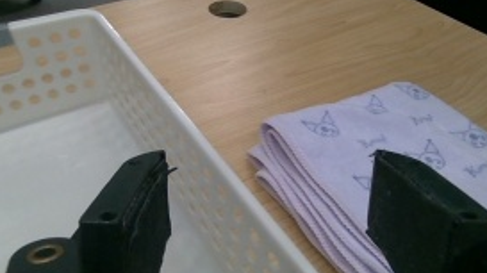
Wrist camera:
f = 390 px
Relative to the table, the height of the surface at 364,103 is 1.1 in.
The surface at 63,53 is 2.1 in above the table.
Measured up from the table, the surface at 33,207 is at 0.0 in.
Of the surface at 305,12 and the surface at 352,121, the surface at 305,12 is lower.
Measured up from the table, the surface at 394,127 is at 1.0 in.
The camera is 8.7 in above the table.
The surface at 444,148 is 1.0 in above the table.
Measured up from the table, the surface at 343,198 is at 1.0 in.
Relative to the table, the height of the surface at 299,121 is 1.2 in.
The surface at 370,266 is 0.9 in above the table.
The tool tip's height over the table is 5.4 in.
